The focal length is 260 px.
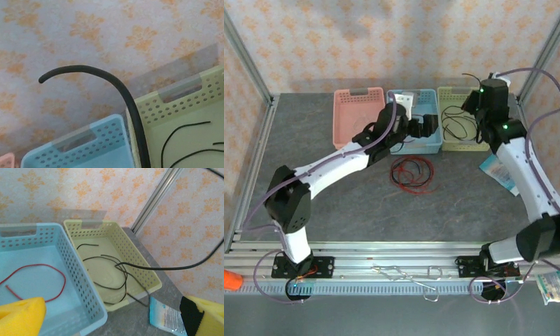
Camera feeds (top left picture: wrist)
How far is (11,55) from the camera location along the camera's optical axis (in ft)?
1.484

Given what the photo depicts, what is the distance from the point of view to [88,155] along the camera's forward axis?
1.687 feet

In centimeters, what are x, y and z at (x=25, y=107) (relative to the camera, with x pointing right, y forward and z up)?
(-16.7, 52.9, -4.7)

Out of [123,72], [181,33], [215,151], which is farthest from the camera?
[123,72]

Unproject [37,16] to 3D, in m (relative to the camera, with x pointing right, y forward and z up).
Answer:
(-0.109, 0.413, 0.100)

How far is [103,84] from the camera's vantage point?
512 mm

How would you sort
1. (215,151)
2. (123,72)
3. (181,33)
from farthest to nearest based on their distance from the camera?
(123,72), (181,33), (215,151)

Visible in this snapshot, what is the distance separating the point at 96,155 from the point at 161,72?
21.3cm

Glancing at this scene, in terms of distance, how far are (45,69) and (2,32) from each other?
0.089 m

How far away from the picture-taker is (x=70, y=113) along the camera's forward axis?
0.553 metres

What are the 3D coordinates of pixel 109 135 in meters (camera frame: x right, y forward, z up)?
(-0.004, 0.486, -0.098)

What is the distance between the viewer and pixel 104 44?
0.455m

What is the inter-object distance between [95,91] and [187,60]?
0.192 metres

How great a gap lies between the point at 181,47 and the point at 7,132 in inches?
15.73

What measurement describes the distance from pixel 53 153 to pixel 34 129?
0.098m

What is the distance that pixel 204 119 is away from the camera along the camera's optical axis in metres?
0.463

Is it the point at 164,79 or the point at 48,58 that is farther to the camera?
the point at 164,79

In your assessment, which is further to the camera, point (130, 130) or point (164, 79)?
point (164, 79)

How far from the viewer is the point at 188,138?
17.84 inches

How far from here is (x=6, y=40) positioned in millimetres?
433

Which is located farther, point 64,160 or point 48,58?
point 64,160

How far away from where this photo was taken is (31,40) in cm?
43.8

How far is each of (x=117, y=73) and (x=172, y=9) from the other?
0.156 meters
